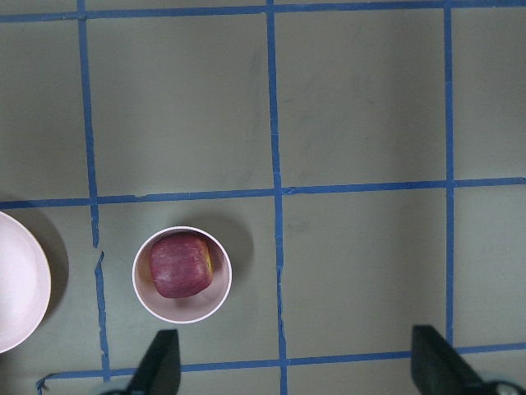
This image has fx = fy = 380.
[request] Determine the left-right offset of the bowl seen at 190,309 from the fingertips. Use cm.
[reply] left 10.9
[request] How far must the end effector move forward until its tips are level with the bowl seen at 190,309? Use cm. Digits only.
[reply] 31.1
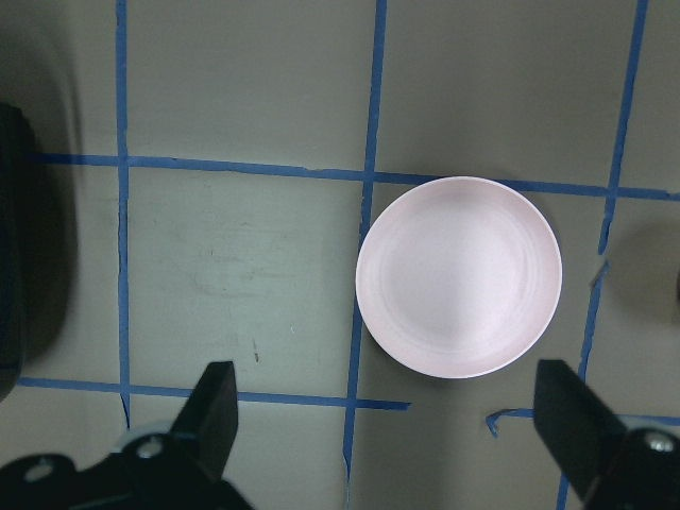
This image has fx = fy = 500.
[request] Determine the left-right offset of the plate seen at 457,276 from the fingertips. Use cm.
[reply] right 8.9
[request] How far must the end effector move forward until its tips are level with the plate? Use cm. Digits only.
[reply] 33.5
